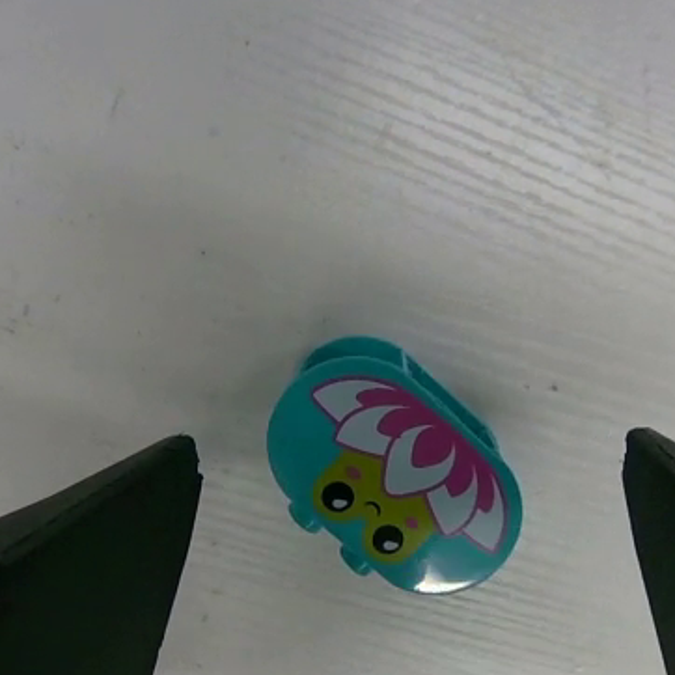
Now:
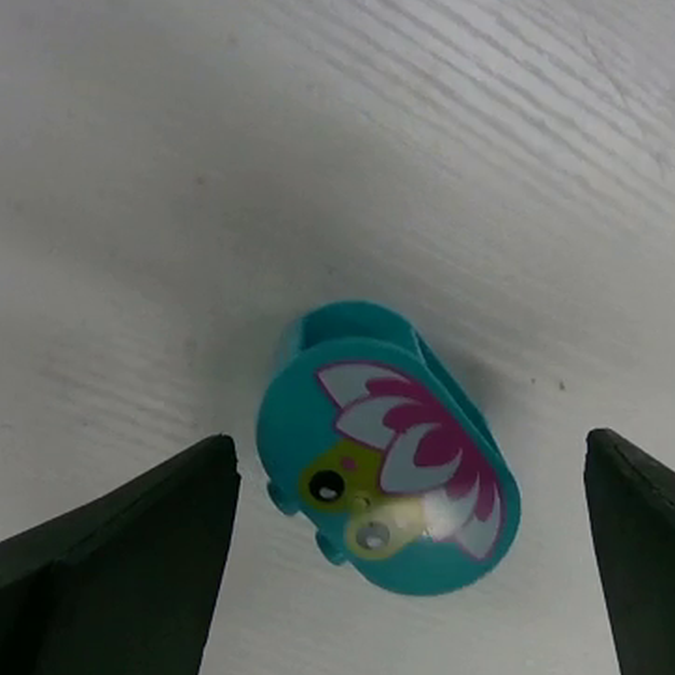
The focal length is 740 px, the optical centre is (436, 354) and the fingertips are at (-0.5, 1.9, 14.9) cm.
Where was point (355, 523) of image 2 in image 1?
[369, 529]
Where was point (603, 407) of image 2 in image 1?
[598, 402]
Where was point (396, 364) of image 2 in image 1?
[381, 376]
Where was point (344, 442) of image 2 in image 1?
[346, 453]
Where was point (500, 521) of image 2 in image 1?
[503, 510]
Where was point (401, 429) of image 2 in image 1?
[396, 435]
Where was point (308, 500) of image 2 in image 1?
[323, 513]
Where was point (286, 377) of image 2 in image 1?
[285, 400]
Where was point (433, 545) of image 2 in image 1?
[444, 540]
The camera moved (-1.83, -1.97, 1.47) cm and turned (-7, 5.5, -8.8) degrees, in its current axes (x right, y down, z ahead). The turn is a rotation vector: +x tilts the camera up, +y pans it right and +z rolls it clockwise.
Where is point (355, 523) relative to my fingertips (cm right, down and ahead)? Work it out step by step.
Match in image 1: (369, 529)
Lens distortion: small
Corrected for the turn = (369, 529) rotated by (7, -5.5, 8.8) degrees = (280, 420)
Shift in y = 420 − 523 = -103 px
Pixels from centre = 420 − 354 = 66 px
Depth = (focal length × move down − pixels from centre × move ahead) ÷ shift = (740 × (-1.97) − 66 × 1.47) ÷ (-103) = (-1457.8 − 97.02) ÷ (-103) = -1554.82 ÷ (-103) = 15.1 cm
Right of the camera = (x − centre x) × depth ÷ focal length = (355 − 436) × 15.1 ÷ 740 = -1.7 cm
Down from the camera = (y − centre y) × depth ÷ focal length = (523 − 354) × 15.1 ÷ 740 = 3.4 cm
From the fingertips = (right, down, depth) − fingertips = (-1.7, 3.4, 15.1) − (-0.5, 1.9, 14.9) = (-1.2, 1.5, 0.2) cm
Between the fingers? maybe
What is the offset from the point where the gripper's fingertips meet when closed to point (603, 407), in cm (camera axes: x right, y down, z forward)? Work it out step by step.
Match in image 1: (598, 402)
Lens distortion: small
Corrected for the turn = (598, 402) rotated by (7, -5.5, 8.8) degrees = (523, 330)
Shift in x = 523 − 603 = -80 px
Pixels from centre = 523 − 436 = 87 px
Depth = (focal length × move right − pixels from centre × move ahead) ÷ shift = (740 × (-1.83) − 87 × 1.47) ÷ (-80) = (-1354.2 − 127.89) ÷ (-80) = -1482.09 ÷ (-80) = 18.5 cm
Right of the camera = (x − centre x) × depth ÷ focal length = (603 − 436) × 18.5 ÷ 740 = 4.2 cm
Down from the camera = (y − centre y) × depth ÷ focal length = (407 − 354) × 18.5 ÷ 740 = 1.3 cm
From the fingertips = (right, down, depth) − fingertips = (4.2, 1.3, 18.5) − (-0.5, 1.9, 14.9) = (4.7, -0.6, 3.6) cm
Between the fingers? no
